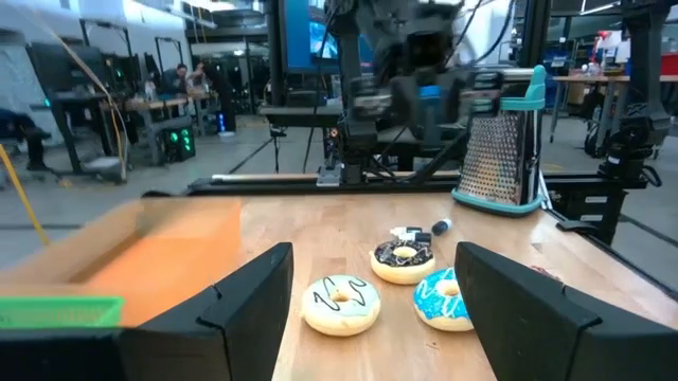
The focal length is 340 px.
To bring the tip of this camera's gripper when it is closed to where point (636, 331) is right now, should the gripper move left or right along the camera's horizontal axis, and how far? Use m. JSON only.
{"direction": "right", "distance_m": 0.037}

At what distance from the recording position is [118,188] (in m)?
3.46

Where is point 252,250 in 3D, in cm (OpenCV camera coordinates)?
(-13.6, 8.5, 52.3)

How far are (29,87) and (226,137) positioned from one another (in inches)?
96.33

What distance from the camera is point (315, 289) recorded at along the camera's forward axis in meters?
0.37

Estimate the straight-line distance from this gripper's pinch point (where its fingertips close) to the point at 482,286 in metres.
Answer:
0.03

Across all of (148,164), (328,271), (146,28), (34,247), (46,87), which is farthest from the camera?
(146,28)

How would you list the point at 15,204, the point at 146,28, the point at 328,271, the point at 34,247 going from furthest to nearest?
the point at 146,28 → the point at 15,204 → the point at 34,247 → the point at 328,271

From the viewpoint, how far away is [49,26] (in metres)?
3.82

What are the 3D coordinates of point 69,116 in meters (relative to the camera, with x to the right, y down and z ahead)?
(-2.899, -0.824, 3.610)

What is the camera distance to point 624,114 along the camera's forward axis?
72.6cm

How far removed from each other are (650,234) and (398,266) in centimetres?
277.0

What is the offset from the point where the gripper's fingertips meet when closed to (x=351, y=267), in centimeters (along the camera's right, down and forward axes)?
(0.2, 8.0, 35.7)

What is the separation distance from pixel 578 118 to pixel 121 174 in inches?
242.85

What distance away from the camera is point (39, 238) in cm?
247.6

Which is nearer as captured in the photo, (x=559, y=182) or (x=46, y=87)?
(x=559, y=182)

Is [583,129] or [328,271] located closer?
[328,271]

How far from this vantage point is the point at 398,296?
400 millimetres

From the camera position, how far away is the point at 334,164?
2.934 feet

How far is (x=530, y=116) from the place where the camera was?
22.58 inches

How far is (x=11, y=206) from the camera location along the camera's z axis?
3081mm

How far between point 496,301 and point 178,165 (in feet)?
15.30

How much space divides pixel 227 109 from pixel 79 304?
17.920ft

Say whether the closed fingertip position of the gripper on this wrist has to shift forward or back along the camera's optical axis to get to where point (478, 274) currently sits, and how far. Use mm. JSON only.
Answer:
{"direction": "back", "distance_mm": 19}

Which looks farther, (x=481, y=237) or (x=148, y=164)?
(x=148, y=164)

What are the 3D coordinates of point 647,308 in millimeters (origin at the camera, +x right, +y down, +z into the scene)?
(331, 124, 368)

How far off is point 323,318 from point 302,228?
271 millimetres
